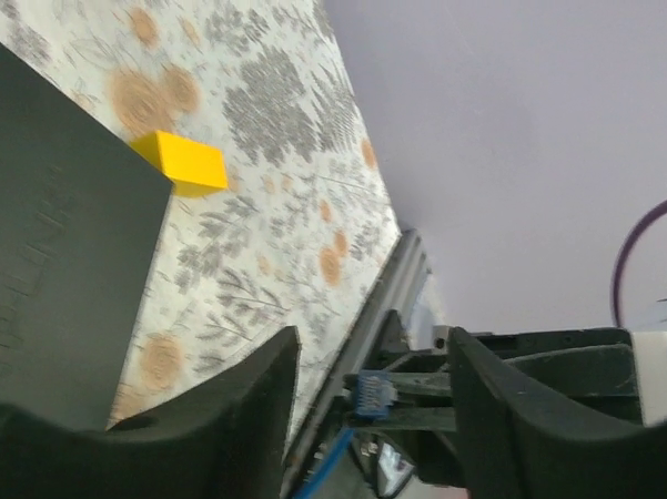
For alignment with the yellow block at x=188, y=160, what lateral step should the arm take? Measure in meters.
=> The lateral move that lines the hand up with the yellow block at x=188, y=160 is 0.10 meters left.
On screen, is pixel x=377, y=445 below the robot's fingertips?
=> Yes.
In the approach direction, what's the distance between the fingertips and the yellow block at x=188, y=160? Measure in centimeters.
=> Projected onto the approach axis, the distance from the fingertips to the yellow block at x=188, y=160 comes to 13 centimeters.
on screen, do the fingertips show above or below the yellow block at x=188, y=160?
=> The fingertips appear below the yellow block at x=188, y=160 in the image.
